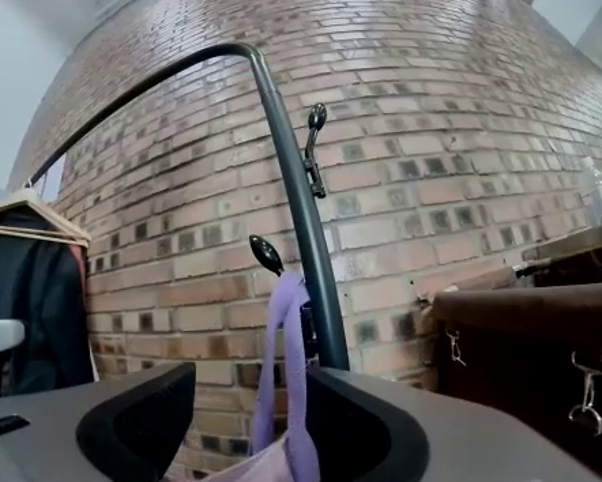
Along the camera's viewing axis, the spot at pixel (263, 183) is 46 centimeters out.
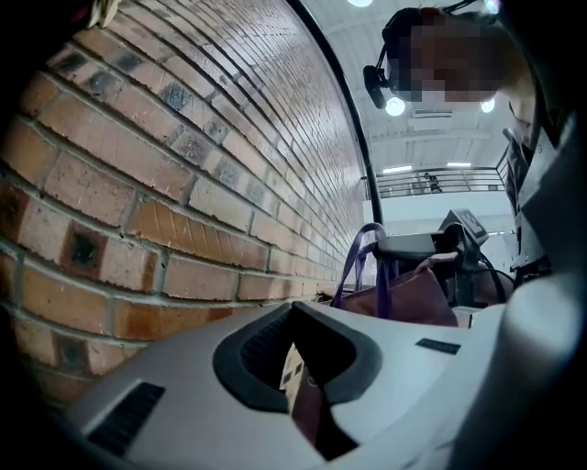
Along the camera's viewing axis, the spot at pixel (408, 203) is 308 centimeters out.
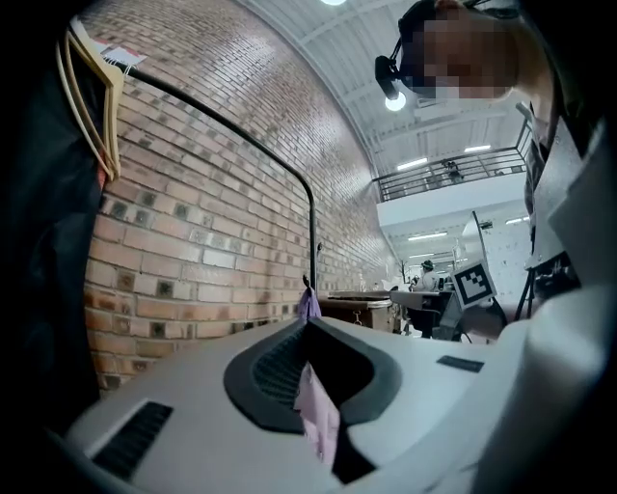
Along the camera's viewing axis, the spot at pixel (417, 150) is 421 centimeters out.
